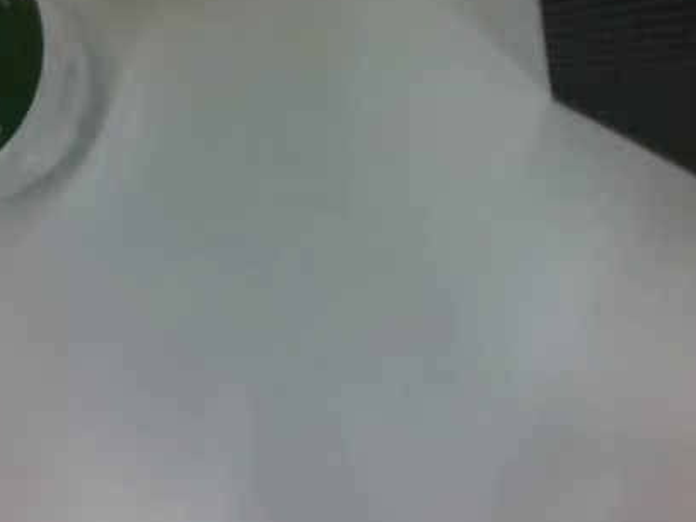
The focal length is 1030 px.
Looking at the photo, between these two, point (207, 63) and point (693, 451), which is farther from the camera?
point (207, 63)

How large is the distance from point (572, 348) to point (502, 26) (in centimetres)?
7.1

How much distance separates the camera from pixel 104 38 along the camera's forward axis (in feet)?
0.798

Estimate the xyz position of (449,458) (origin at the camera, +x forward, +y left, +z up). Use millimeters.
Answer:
(212, -21, -40)

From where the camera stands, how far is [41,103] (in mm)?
218

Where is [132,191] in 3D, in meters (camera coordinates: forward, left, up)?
(0.236, 0.049, 0.016)

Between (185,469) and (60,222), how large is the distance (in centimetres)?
6.4

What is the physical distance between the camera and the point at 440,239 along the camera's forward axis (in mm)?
218

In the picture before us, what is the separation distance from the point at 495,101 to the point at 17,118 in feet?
0.325

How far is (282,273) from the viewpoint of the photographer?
0.739 ft

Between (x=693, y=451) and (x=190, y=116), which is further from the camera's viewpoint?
(x=190, y=116)

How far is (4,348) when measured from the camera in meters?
0.238

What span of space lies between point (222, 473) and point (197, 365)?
0.077 feet

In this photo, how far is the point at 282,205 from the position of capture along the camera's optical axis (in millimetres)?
227

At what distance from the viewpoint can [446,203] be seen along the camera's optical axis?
0.219m

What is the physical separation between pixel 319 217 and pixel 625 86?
0.076 metres

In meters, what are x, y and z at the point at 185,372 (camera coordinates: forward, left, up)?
(0.228, 0.035, -0.024)

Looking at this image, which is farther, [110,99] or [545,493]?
[110,99]

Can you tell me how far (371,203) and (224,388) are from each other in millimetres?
51

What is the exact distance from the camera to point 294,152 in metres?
0.229

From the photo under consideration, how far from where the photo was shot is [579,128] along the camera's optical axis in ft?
0.704
